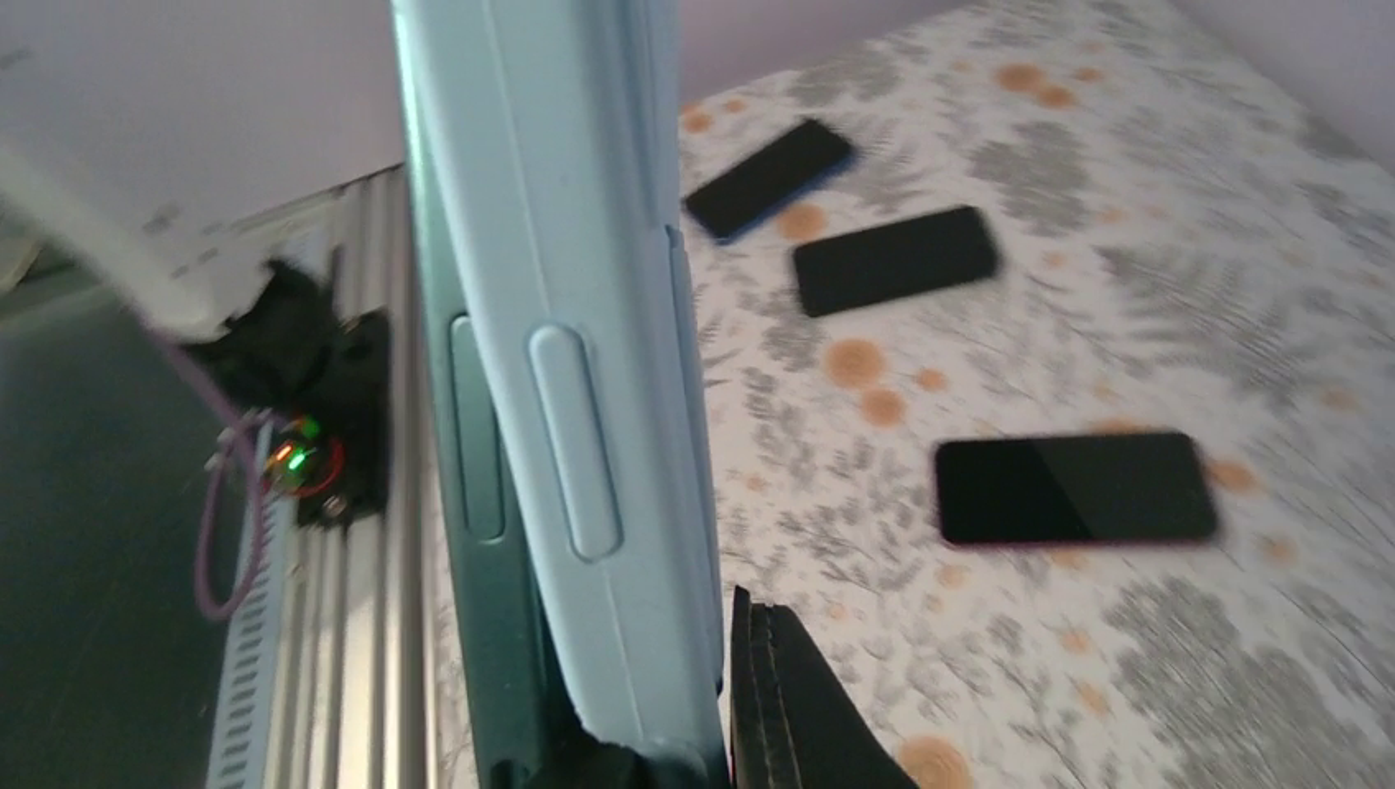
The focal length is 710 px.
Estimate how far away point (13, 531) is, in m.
0.584
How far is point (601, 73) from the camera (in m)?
0.040
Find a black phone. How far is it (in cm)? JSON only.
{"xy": [806, 156], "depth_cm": 60.5}
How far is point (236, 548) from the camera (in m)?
0.524
